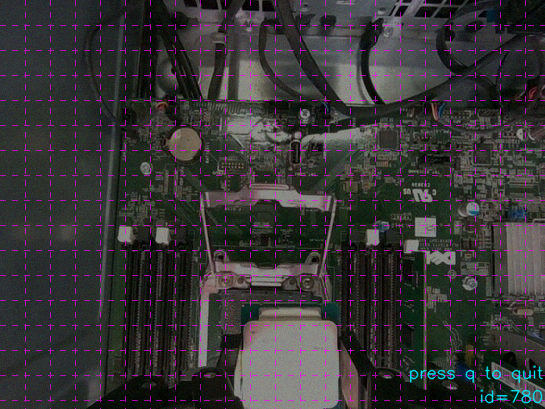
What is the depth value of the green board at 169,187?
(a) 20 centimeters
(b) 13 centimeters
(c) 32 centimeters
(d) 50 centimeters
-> (a) 20 centimeters
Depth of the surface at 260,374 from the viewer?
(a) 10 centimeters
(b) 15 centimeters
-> (b) 15 centimeters
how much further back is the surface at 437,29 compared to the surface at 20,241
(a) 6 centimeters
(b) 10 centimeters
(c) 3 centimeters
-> (b) 10 centimeters
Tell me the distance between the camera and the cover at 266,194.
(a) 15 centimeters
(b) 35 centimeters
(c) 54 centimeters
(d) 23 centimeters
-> (a) 15 centimeters
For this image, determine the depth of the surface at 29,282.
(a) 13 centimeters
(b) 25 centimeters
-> (a) 13 centimeters
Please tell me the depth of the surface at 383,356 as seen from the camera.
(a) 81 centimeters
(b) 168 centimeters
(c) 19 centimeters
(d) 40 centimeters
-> (c) 19 centimeters
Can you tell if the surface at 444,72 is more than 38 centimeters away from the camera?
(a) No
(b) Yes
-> (a) No
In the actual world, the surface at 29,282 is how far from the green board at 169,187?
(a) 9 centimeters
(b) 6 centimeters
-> (a) 9 centimeters
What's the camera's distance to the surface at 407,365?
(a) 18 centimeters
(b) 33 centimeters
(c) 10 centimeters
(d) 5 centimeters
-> (a) 18 centimeters
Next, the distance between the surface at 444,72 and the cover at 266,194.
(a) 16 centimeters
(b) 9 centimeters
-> (a) 16 centimeters
